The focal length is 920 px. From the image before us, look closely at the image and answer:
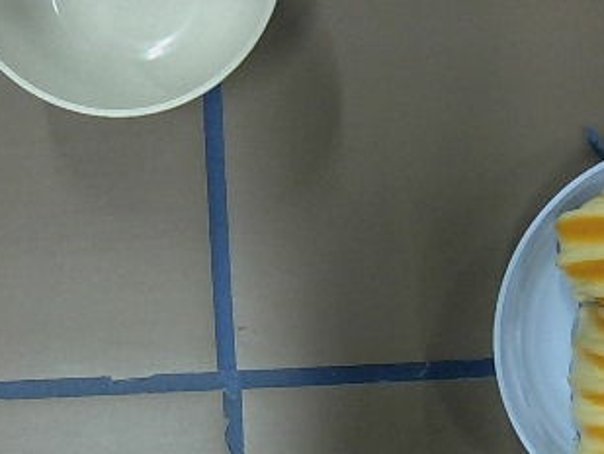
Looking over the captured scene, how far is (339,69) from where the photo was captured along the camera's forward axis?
1.545 ft

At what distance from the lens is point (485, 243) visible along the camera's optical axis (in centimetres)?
47.5

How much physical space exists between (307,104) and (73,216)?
133 millimetres

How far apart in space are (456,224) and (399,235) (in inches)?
1.18

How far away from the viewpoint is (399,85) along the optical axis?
0.471m

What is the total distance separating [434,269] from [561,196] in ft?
0.242

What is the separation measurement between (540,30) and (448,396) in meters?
0.193

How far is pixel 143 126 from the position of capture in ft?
1.548

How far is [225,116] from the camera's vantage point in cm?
47.2

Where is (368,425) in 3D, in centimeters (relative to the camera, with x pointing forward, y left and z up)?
(47.6, -3.5, -10.5)

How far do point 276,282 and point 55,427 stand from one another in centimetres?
13.9

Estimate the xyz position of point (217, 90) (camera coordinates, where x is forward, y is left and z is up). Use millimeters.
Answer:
(471, 42, 68)

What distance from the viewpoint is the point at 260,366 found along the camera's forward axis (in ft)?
1.561

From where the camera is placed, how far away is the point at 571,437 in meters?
0.472

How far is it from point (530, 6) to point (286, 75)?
0.418 ft

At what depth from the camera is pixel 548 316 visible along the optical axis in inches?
18.64

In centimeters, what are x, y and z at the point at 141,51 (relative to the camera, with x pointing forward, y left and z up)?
(46.7, 8.0, 8.7)

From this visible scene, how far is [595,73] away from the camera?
471mm
